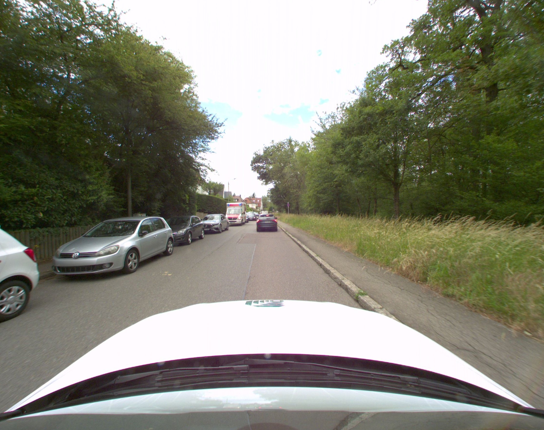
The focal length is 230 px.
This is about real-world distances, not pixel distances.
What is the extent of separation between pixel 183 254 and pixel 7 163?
5.68 metres

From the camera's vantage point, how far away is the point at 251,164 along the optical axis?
5876 centimetres

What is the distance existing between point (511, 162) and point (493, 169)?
0.50 m

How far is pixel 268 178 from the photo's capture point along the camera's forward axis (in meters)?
55.3

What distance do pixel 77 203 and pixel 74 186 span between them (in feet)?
2.12

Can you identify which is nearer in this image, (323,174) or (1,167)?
(1,167)

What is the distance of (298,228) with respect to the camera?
67.6 ft

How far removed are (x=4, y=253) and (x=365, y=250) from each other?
8139 mm

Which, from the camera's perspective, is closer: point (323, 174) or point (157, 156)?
point (157, 156)

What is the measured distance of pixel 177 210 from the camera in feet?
62.1

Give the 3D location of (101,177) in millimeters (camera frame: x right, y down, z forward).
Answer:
(-7035, -1539, 9310)

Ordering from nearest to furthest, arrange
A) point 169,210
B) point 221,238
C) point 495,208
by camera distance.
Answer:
point 495,208 < point 221,238 < point 169,210

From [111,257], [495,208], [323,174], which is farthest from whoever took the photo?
[323,174]

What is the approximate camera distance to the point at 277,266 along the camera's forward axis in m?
6.64

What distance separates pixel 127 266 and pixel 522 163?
536 inches

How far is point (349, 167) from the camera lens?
12.5 metres

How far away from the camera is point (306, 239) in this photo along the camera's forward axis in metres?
12.4

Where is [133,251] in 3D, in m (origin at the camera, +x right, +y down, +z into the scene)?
(-3.73, 0.96, 6.17)

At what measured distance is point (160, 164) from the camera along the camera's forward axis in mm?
13574

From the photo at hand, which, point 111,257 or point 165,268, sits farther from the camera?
point 165,268

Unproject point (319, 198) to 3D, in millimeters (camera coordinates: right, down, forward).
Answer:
(5806, -2040, 29419)

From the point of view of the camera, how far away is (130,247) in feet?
19.6

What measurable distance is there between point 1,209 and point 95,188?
273 centimetres
